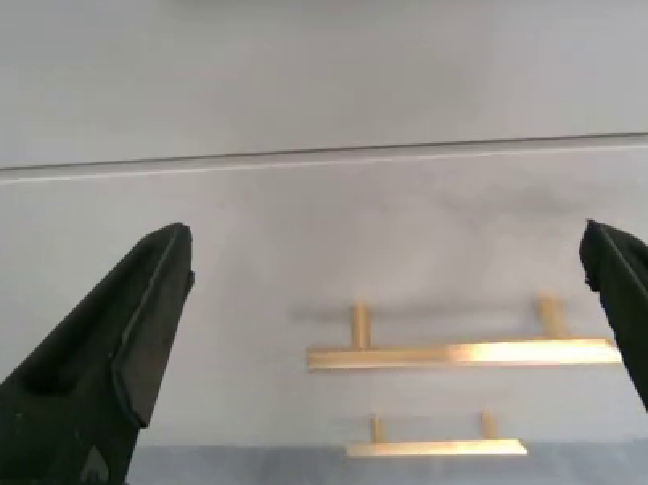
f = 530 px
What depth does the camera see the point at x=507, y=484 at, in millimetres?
626 millimetres
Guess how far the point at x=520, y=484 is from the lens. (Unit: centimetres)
62.3 centimetres
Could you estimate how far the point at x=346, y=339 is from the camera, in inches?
11.5 inches
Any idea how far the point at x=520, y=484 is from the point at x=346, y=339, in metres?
0.469 metres
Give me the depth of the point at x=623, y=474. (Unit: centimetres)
60.7 centimetres
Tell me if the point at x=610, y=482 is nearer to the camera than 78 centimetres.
yes
